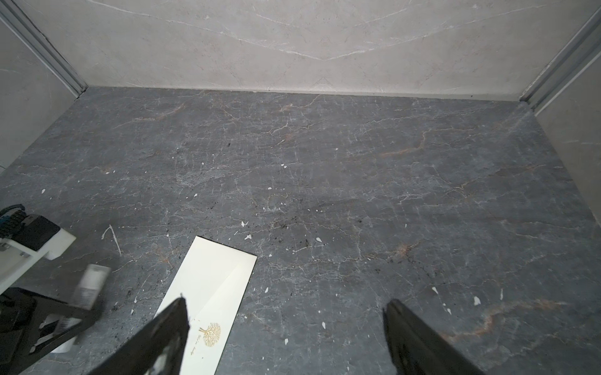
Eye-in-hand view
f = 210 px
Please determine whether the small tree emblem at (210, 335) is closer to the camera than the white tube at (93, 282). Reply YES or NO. YES
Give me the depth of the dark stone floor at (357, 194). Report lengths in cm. 36 centimeters
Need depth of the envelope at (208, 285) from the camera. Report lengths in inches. 12 inches
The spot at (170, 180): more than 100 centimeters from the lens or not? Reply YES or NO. NO
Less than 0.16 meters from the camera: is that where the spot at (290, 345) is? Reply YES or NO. NO
